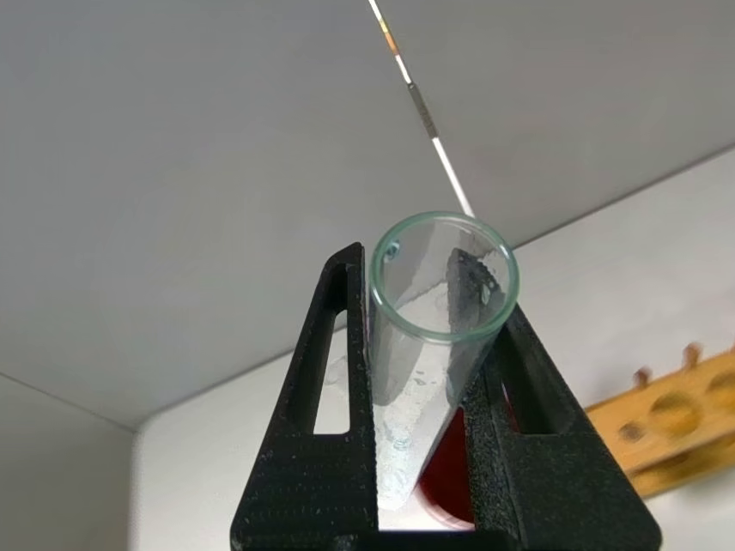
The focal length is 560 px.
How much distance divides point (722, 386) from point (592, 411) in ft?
0.21

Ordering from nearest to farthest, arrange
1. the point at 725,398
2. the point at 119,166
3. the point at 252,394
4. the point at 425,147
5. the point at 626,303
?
the point at 725,398, the point at 119,166, the point at 425,147, the point at 626,303, the point at 252,394

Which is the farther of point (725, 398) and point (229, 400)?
point (229, 400)

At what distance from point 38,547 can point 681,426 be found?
0.64 meters

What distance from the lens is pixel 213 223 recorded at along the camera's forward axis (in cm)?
38.5

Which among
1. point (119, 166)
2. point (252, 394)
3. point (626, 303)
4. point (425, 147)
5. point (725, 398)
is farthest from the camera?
point (252, 394)

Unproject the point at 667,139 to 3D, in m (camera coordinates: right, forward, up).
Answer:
(0.228, 0.423, 0.103)

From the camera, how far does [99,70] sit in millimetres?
284

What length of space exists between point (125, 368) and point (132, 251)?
157 millimetres

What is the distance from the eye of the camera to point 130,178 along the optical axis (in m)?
0.34

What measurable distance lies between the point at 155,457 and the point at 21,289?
0.744 feet

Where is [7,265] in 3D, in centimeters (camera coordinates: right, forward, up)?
(-24.6, 37.1, 0.7)

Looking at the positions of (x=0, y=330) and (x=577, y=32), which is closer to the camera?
(x=577, y=32)

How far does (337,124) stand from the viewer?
0.34 m

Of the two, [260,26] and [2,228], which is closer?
[260,26]

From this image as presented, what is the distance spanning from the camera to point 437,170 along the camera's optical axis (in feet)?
1.29

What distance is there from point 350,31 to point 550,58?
0.424 ft

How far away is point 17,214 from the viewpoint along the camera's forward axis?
34.1 centimetres

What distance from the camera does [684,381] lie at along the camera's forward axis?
29.1 cm

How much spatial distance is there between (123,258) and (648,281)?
38.8cm

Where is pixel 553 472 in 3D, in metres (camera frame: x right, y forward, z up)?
(0.025, 0.074, -0.026)

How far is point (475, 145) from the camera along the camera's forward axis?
1.260 ft

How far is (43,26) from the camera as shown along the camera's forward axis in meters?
0.26
